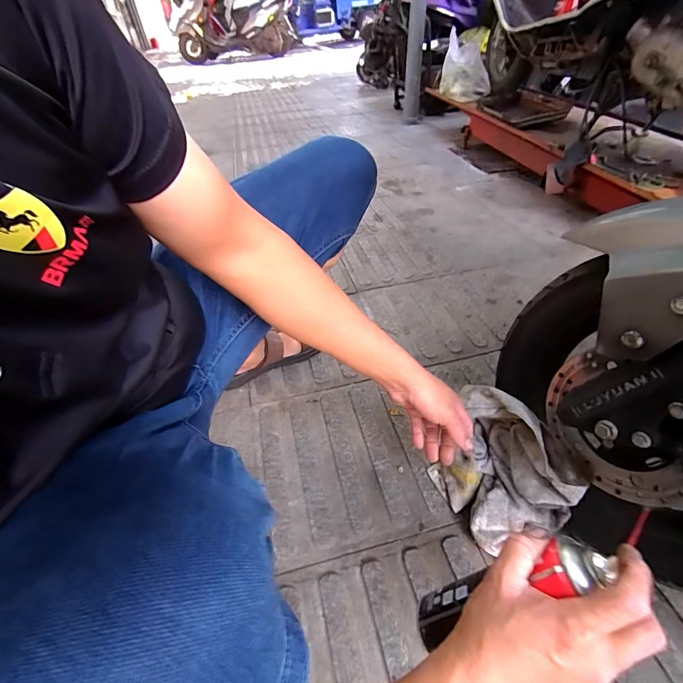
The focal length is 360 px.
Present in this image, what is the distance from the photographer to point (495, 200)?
135.4 centimetres

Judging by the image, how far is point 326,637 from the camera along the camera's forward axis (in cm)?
44.9

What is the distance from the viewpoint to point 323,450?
0.635 metres

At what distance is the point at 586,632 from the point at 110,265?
1.272 feet

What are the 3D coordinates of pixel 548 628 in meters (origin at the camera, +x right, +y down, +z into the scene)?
(0.140, 0.193, 0.244)

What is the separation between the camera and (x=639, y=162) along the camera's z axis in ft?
3.748

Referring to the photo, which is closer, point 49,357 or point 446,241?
point 49,357

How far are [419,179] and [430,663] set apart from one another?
1.551m

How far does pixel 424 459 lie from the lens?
2.004ft

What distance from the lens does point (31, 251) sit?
179mm

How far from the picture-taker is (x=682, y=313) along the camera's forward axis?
0.313 metres

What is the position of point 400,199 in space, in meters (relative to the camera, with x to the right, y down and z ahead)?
(0.227, -0.543, 1.388)

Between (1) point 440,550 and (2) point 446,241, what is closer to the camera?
(1) point 440,550

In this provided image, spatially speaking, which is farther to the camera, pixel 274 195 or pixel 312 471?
pixel 312 471

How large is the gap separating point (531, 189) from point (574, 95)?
92.4cm

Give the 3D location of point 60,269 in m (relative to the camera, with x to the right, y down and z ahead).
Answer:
(-0.152, -0.039, 0.196)

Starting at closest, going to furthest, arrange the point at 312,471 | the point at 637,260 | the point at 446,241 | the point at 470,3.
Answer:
the point at 637,260, the point at 312,471, the point at 446,241, the point at 470,3

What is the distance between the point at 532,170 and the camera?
144.4 cm

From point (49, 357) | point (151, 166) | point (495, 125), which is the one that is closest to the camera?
point (49, 357)

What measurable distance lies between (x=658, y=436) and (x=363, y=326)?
0.318 meters

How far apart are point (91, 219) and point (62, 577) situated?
0.171m

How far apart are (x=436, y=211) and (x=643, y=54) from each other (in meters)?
0.683

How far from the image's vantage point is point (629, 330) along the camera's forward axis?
345mm
